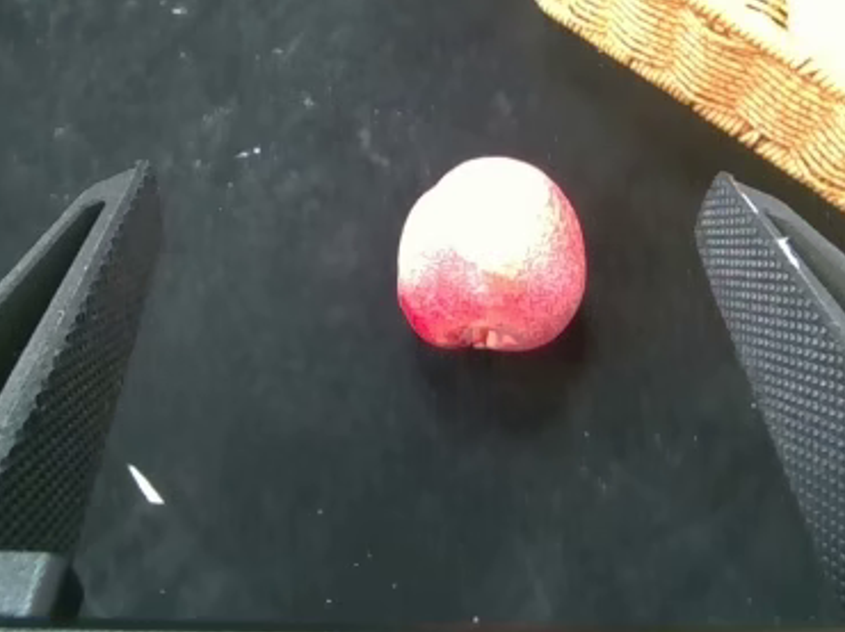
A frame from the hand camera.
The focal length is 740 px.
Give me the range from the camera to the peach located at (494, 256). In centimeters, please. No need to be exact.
roughly 25 cm
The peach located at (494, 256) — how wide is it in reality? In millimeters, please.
roughly 65 mm
